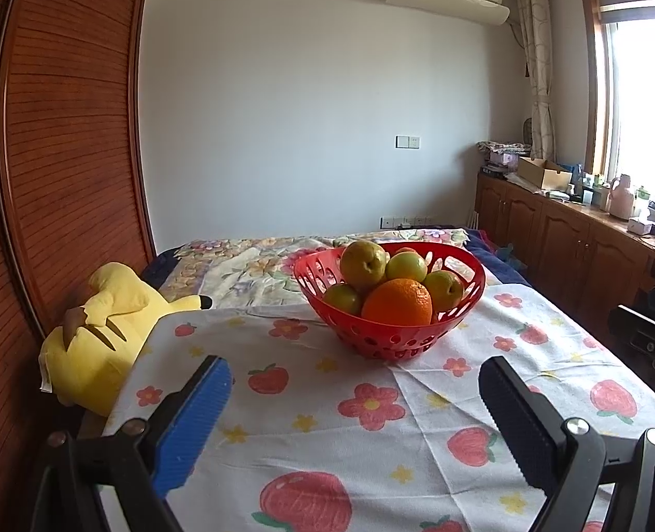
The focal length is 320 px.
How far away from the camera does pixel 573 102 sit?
138.3 cm

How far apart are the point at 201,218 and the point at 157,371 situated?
2000 millimetres

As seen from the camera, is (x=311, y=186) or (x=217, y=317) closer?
(x=217, y=317)

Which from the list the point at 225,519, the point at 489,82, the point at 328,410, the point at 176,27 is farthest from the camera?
the point at 489,82

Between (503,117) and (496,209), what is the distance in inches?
29.93

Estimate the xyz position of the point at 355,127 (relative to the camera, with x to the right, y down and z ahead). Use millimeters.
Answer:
(175, -929, 1983)

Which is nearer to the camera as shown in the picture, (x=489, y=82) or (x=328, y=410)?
(x=328, y=410)

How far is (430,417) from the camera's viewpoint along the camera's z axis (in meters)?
0.288

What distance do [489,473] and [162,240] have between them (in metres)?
2.475

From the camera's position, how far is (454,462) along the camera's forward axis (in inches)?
9.19

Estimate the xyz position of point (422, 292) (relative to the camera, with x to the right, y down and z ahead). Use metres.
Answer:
(0.102, 0.029, 0.335)

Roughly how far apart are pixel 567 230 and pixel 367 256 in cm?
150.7

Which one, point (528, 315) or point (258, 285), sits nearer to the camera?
point (528, 315)

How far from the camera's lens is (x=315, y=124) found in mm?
1958

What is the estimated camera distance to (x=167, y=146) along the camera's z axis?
1919 mm

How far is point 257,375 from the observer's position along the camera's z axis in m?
0.358

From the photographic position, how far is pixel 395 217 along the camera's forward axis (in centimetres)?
227.7

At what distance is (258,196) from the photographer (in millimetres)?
2141

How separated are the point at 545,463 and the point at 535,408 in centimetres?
1.8

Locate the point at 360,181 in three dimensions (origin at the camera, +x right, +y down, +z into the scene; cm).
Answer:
(22.2, -58.9, 214.7)

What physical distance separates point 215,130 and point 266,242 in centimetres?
102.1

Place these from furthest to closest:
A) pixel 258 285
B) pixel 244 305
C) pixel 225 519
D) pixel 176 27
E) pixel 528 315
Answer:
pixel 176 27 > pixel 258 285 > pixel 244 305 > pixel 528 315 > pixel 225 519

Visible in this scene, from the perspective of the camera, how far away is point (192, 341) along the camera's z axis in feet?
1.361
